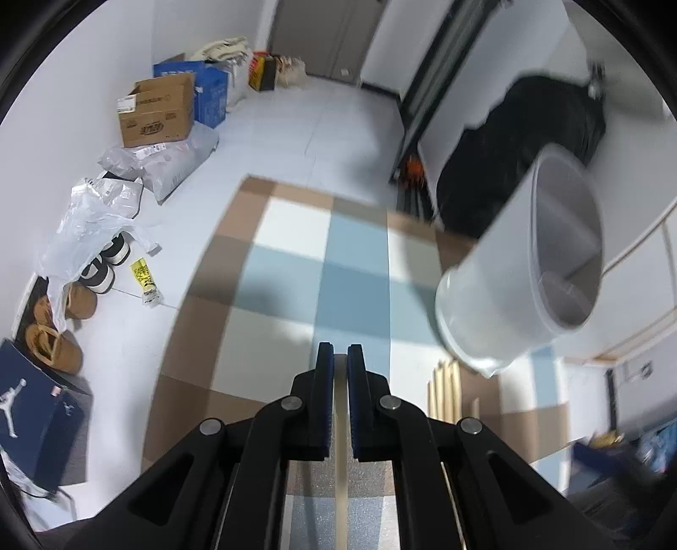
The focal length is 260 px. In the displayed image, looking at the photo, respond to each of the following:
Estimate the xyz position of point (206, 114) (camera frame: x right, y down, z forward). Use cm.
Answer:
(-54.8, -72.9, 80.5)

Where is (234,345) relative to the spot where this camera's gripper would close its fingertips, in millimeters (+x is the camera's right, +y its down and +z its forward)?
(-73, 5, 42)

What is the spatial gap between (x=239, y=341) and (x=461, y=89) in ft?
4.011

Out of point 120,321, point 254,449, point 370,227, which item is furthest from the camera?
point 120,321

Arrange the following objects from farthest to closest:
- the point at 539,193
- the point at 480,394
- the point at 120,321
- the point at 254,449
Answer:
the point at 120,321 > the point at 480,394 > the point at 539,193 > the point at 254,449

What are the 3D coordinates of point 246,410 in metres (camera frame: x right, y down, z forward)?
(-0.060, 0.081, 0.153)

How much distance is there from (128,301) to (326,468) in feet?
2.128

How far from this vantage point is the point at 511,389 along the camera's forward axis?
21.7 cm

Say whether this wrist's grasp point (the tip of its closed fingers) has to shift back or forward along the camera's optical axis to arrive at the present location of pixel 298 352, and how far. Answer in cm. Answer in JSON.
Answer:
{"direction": "forward", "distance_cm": 5.4}

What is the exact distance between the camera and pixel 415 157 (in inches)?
43.32

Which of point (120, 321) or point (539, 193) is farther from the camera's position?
point (120, 321)

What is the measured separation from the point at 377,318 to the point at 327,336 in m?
0.048

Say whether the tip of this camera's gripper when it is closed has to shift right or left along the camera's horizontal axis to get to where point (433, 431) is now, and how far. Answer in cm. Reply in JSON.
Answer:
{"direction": "right", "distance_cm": 3.2}

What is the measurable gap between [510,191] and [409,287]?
30.7cm

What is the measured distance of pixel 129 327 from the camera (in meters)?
0.485

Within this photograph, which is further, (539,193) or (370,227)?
(370,227)

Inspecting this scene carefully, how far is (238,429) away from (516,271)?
0.562 ft

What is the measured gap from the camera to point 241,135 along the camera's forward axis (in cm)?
96.3

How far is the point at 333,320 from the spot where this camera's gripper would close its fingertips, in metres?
0.076

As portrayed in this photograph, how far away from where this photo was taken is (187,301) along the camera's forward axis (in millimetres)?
175

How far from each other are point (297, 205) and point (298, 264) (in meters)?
0.073

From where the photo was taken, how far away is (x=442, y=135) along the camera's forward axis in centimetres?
92.6

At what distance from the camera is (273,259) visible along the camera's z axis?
0.709 ft

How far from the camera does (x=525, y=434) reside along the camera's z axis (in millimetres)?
193

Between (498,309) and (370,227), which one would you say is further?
(370,227)

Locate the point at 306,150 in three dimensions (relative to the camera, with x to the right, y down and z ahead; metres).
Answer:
(-0.134, -0.599, 1.017)

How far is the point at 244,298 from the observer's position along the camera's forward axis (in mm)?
192
